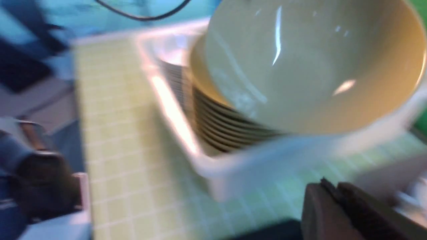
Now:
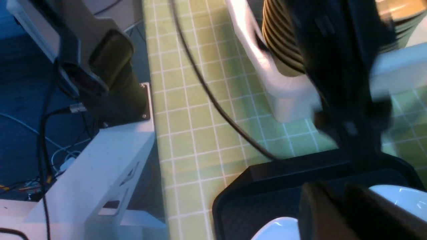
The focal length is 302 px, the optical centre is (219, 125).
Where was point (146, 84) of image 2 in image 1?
[82, 177]
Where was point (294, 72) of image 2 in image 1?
[222, 153]
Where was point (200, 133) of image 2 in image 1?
[139, 221]
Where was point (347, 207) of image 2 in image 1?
on the gripper
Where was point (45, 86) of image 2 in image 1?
out of view
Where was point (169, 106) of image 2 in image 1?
[106, 194]
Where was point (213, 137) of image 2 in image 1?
[152, 224]
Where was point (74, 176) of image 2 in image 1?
out of view
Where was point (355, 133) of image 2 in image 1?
moved
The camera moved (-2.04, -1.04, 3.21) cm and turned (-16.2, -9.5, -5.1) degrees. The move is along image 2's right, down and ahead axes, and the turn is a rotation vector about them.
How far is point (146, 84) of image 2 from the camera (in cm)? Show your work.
In image 1: (82, 177)
Lens distortion: small
Without the rotation = (82, 177) rotated by (16.2, 9.5, 5.1) degrees = (139, 81)
Disparity in x = 139 - 146 = -7 px, too small to triangulate
Estimated depth: about 54.7 cm
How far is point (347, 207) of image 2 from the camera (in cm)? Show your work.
In image 1: it moves with the camera, so can't triangulate
Estimated depth: about 10.5 cm
